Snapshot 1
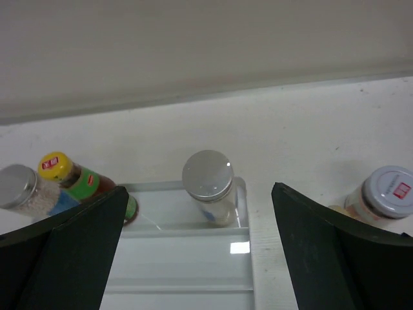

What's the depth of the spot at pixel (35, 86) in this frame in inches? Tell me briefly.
I'd estimate 20.8 inches.
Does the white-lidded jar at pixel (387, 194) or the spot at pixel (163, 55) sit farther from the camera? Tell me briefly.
The spot at pixel (163, 55) sits farther back.
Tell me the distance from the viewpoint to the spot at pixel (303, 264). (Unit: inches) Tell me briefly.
It's about 4.0 inches away.
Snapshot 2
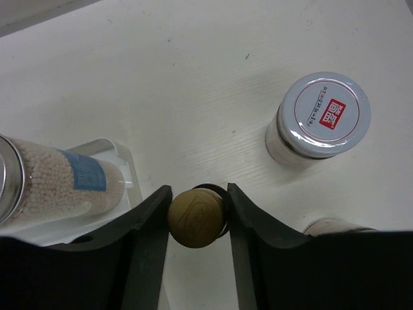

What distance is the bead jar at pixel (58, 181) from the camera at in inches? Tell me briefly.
6.8 inches from the camera.
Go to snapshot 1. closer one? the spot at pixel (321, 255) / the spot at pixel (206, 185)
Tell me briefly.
The spot at pixel (321, 255) is nearer.
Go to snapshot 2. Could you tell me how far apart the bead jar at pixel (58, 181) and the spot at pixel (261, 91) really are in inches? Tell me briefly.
About 8.5 inches, straight-line.
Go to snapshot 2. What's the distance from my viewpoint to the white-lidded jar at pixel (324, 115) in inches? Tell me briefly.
About 7.0 inches.
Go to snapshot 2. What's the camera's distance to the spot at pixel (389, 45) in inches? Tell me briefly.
The depth is 10.9 inches.
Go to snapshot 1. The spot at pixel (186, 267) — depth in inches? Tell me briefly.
Depth: 15.1 inches.
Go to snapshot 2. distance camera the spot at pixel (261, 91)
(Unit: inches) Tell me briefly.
Estimated at 11.1 inches.
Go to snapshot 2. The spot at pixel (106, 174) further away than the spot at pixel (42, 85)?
no
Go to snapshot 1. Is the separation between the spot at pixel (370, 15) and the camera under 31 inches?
yes
